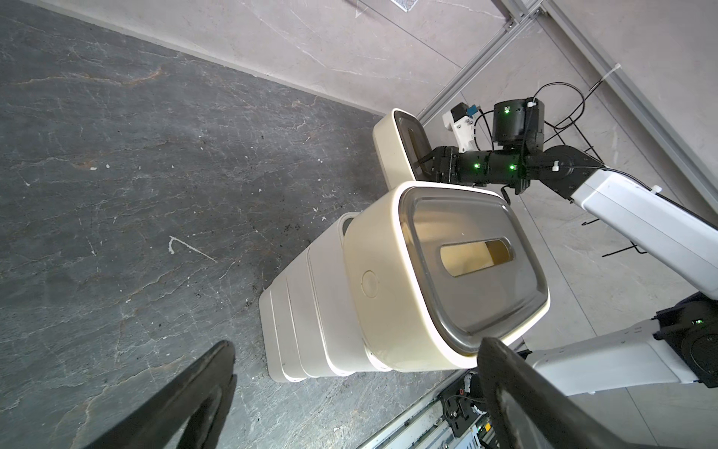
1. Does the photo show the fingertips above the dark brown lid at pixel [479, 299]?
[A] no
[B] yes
A
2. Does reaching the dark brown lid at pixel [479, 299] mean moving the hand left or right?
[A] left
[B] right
B
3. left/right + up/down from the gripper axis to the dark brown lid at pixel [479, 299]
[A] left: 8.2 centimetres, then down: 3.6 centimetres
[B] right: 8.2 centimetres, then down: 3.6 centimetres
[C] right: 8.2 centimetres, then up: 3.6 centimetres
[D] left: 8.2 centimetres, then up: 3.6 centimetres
B
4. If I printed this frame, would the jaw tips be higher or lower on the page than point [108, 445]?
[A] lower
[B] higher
B
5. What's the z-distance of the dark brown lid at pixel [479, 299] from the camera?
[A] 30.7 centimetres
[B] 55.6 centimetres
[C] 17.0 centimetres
C
